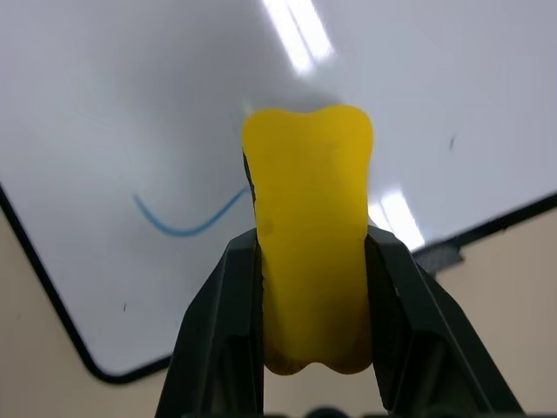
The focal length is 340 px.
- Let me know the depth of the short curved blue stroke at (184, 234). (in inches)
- That's 5.0 in.
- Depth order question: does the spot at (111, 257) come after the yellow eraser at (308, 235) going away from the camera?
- Yes.
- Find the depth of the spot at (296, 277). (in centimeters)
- Maybe 8.1 cm.
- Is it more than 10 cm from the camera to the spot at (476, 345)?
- No.
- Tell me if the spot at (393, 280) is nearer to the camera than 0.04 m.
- No.
